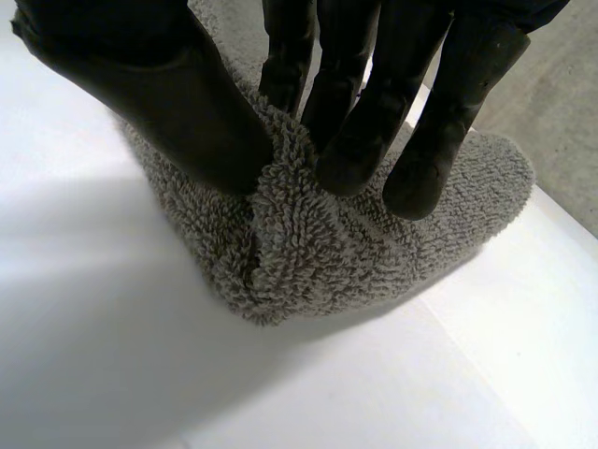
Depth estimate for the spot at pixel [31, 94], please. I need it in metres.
0.151 m
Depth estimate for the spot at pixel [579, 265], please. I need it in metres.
0.363 m
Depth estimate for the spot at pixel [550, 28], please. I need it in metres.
0.563 m
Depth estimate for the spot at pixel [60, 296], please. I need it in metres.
0.103 m
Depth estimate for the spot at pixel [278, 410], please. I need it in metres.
0.106 m
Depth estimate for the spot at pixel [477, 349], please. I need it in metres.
0.164 m
